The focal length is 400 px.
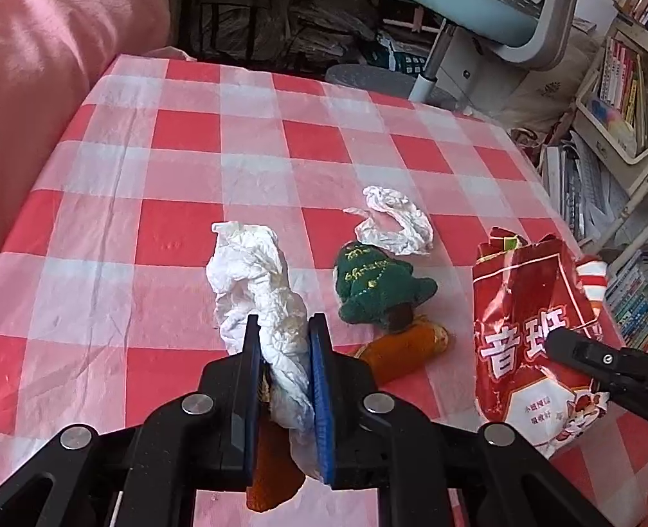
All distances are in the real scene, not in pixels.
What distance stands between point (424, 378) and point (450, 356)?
2.7cm

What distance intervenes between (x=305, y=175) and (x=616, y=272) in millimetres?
815

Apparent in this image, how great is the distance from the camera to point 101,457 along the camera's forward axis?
64 millimetres

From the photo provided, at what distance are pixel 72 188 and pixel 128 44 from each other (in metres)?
0.249

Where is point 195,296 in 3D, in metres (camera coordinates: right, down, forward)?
(-0.071, 0.019, 0.213)

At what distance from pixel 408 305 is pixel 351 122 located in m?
0.222

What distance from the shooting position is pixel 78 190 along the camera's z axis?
0.739 ft

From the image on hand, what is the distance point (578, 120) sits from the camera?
80.6 cm

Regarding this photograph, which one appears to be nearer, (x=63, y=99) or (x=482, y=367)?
(x=482, y=367)

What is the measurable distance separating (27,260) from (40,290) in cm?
2.4

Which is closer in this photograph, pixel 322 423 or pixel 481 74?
pixel 322 423

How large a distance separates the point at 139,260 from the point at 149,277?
0.56 inches

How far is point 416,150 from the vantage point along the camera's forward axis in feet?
1.238

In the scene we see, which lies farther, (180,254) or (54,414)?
(180,254)

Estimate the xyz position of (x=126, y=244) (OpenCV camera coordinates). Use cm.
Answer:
(-11.8, -1.0, 21.8)

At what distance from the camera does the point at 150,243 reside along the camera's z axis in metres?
0.224

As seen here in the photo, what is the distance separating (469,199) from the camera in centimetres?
35.2

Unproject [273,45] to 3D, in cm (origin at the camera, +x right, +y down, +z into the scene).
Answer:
(-16.1, -74.7, 121.0)

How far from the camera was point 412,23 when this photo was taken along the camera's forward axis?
132.1cm

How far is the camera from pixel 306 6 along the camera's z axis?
3.963ft

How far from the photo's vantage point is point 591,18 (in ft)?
2.781

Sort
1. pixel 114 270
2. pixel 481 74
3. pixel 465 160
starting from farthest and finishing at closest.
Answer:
pixel 481 74 > pixel 465 160 > pixel 114 270

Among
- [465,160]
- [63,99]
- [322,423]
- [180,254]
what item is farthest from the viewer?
[465,160]
